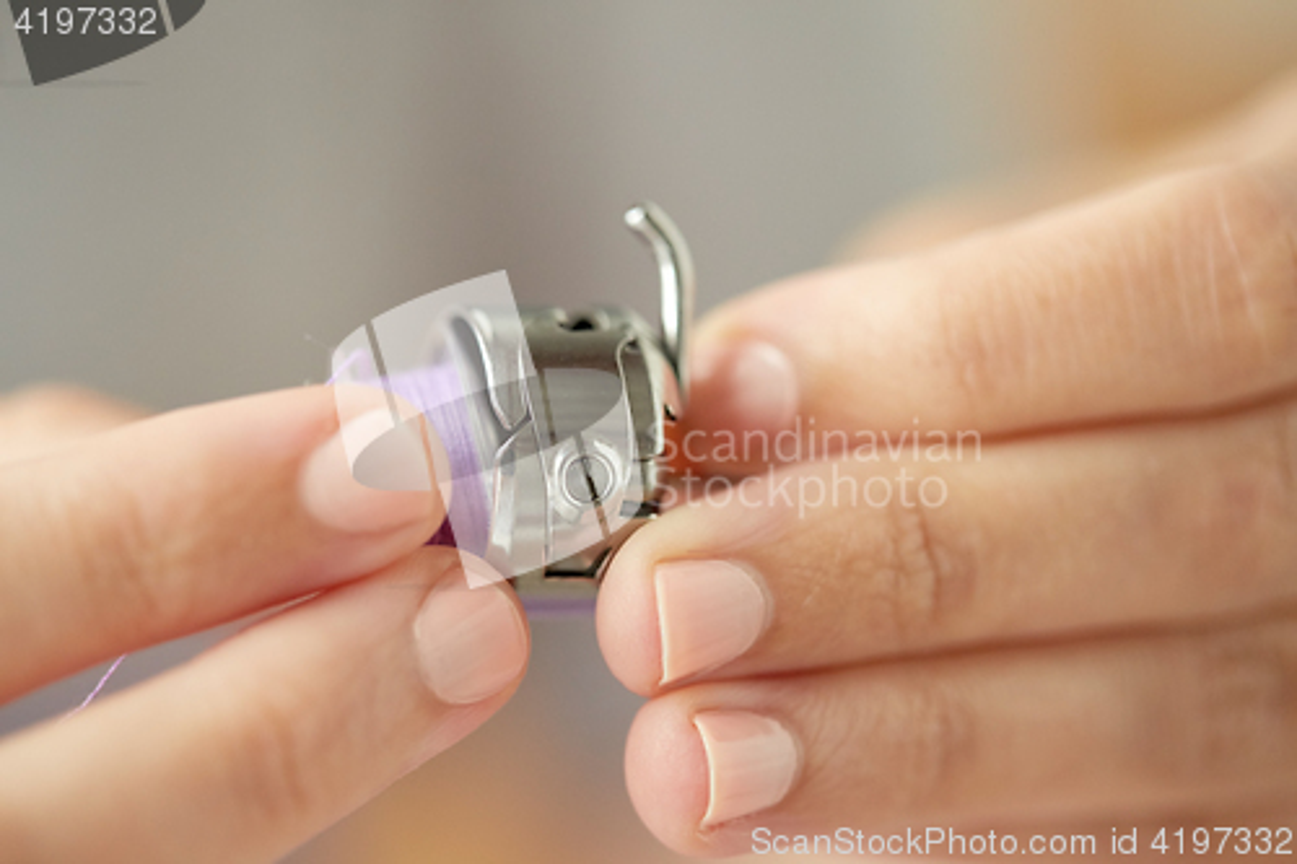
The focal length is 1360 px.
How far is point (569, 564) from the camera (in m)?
0.095
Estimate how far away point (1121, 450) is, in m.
0.113
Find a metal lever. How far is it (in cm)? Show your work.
Location: (670, 284)
Opposite edges: (652, 203), (683, 408)
Size in the image = √((683 - 652)² + (408 - 203)²) = 207 px
Actual size ≈ 1.6 cm
Distance = focal length × actual size / size in the image = 1360 × 1.6 / 207 = 10.5 cm
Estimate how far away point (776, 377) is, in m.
0.113
